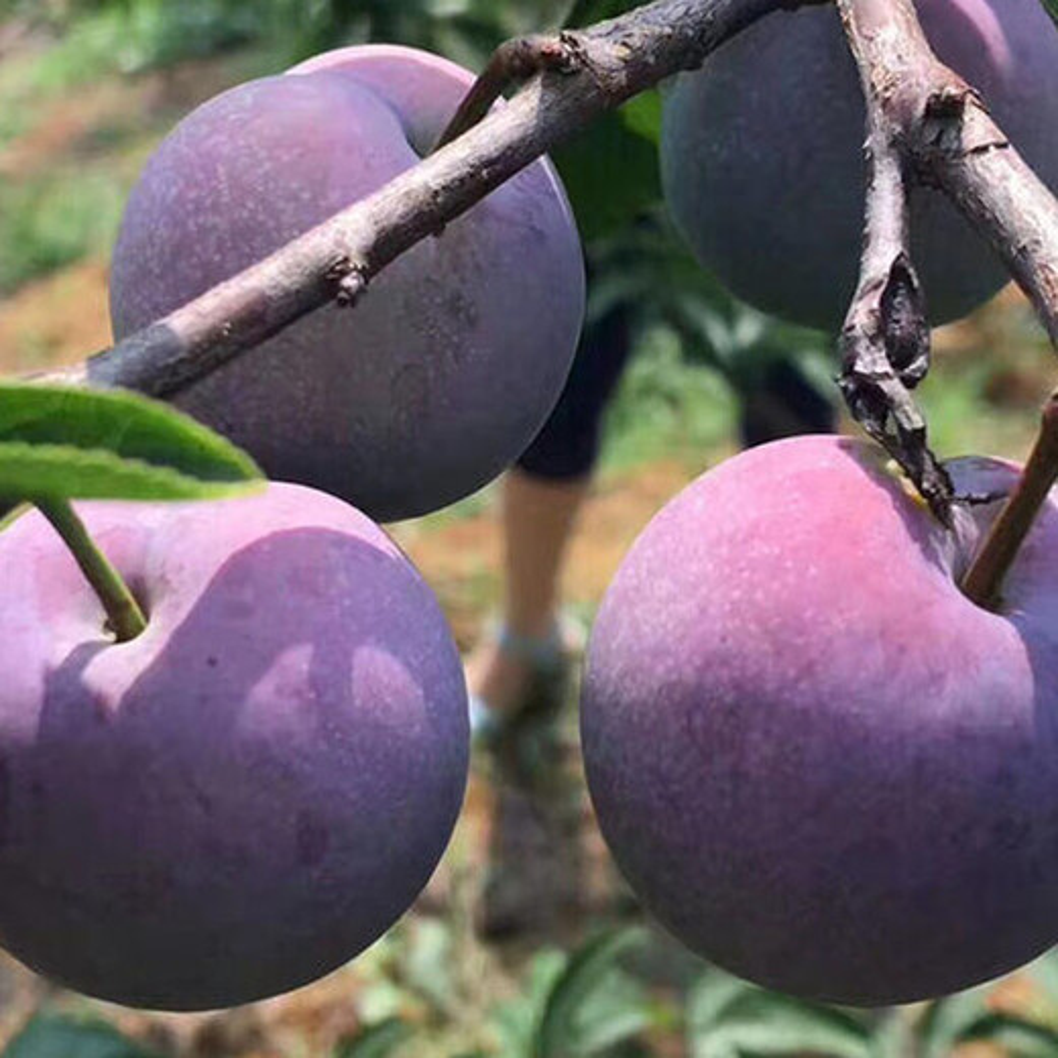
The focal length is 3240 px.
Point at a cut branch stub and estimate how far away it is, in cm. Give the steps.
Location: (894, 377)
Edges: (898, 253), (945, 523)
Apparent span = √((945 - 898)² + (523 - 253)²) = 274 px
True span ≈ 3.1 cm
Distance = focal length × true span / apparent span = 3240 × 3.1 / 274 = 36.7 cm
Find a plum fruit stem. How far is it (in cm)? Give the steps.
Location: (96, 570)
Edges: (51, 501), (137, 635)
Apparent span = √((137 - 51)² + (635 - 501)²) = 159 px
True span ≈ 1.8 cm
Distance = focal length × true span / apparent span = 3240 × 1.8 / 159 = 36.7 cm
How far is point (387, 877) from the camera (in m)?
0.38
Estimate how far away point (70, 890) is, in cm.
37.2
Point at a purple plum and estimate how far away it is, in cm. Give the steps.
Location: (416, 318)
Edges: (200, 110), (513, 456)
Apparent span = √((513 - 200)² + (456 - 110)²) = 467 px
True span ≈ 6.0 cm
Distance = focal length × true span / apparent span = 3240 × 6.0 / 467 = 41.6 cm
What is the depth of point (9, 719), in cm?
36.9
